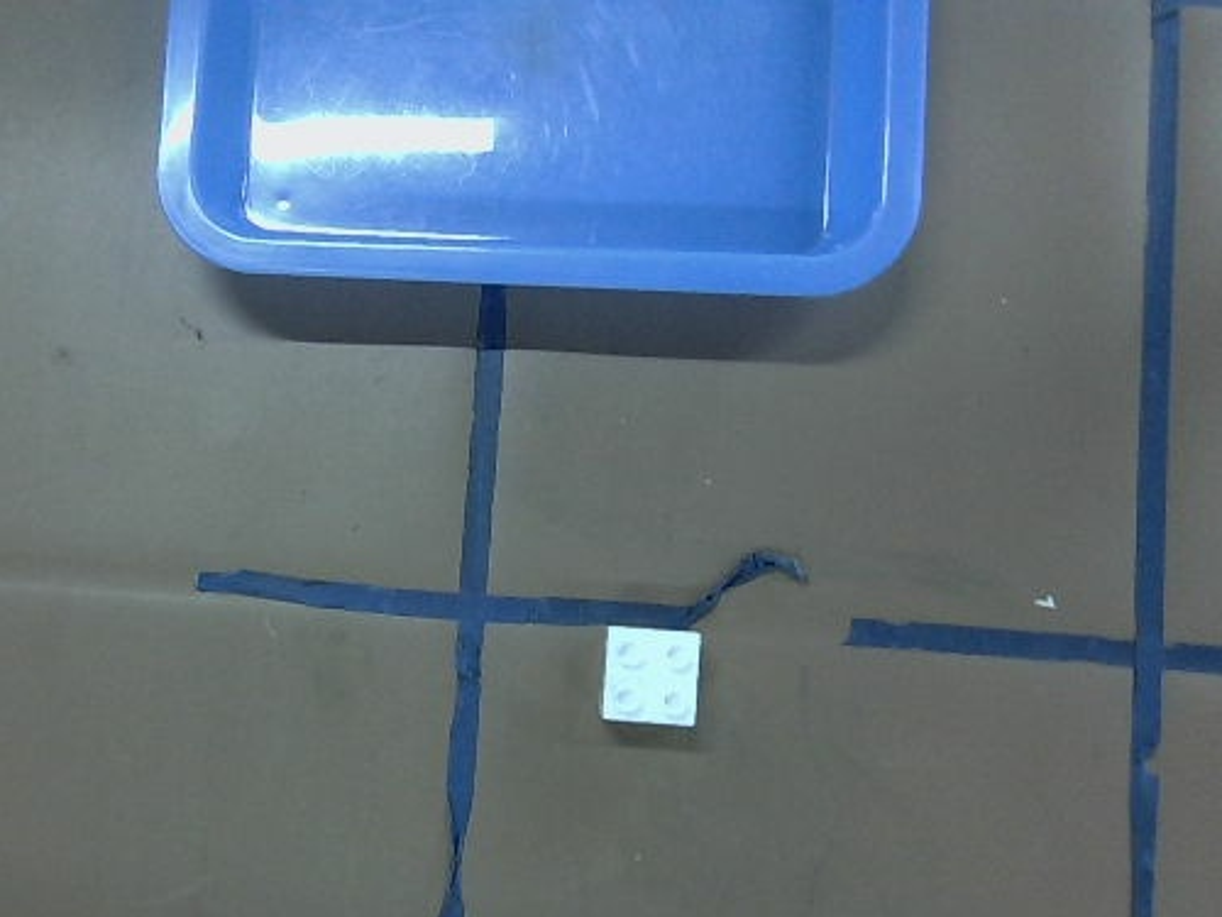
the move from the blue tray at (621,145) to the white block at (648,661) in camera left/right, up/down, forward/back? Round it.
0 inches right, then 7 inches down, then 1 inch back.
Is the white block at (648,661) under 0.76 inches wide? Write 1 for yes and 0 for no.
0
